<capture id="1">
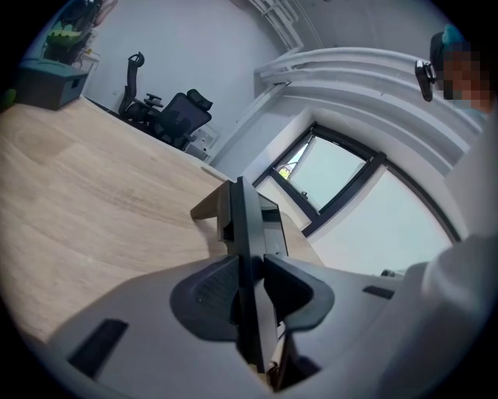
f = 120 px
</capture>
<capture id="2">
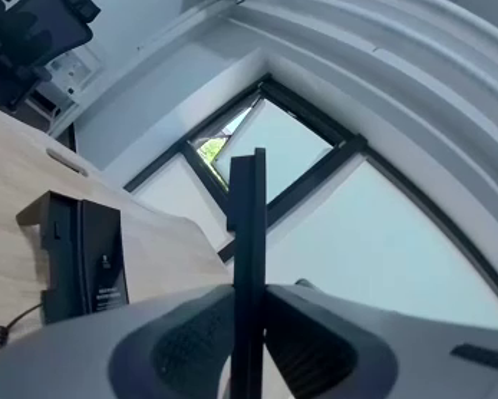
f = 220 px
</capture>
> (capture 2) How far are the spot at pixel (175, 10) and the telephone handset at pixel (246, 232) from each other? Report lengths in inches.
96.2 in
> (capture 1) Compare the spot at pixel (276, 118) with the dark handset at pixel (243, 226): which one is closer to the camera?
the dark handset at pixel (243, 226)
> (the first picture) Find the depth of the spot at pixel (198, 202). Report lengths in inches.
8.4 in
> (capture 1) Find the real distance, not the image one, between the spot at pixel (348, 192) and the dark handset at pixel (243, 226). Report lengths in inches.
42.8 in
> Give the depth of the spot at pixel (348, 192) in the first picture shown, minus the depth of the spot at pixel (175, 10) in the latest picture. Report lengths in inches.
-30.5 in
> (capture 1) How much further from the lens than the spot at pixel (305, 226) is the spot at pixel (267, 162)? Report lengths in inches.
15.9 in
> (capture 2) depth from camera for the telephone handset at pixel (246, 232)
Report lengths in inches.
4.4 in
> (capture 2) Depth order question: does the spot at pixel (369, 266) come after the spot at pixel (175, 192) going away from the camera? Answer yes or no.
no
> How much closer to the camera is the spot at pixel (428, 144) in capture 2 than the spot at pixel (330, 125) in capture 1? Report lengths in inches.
8.9 in
